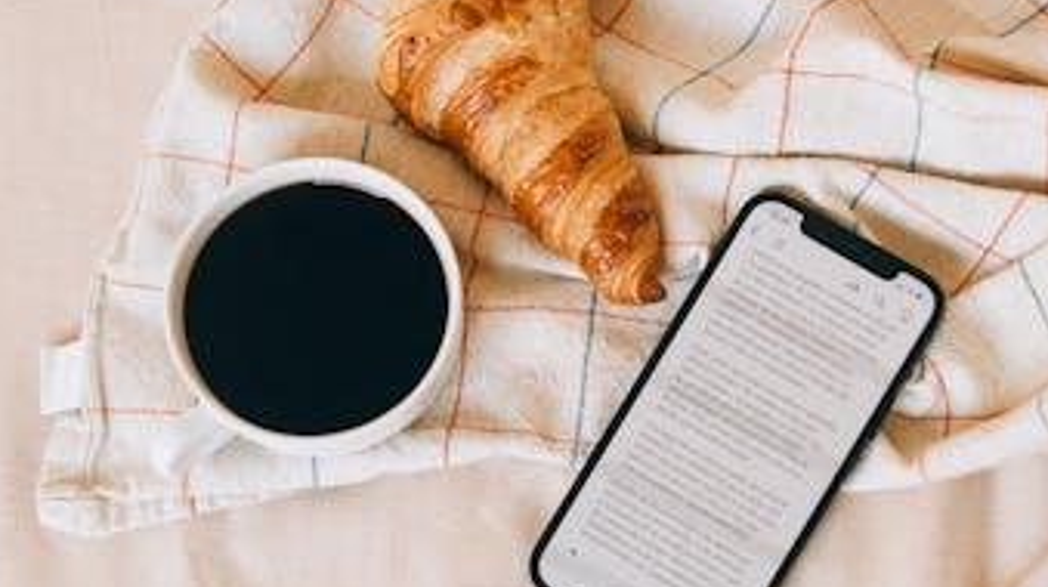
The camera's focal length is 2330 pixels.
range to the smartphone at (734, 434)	71.1 cm
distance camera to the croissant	70.7 cm
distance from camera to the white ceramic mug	67.2 cm
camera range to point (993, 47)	72.5 cm
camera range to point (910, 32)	74.0 cm
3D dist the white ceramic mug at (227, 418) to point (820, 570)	18.8 cm
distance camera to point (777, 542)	70.2 cm
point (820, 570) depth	70.6 cm
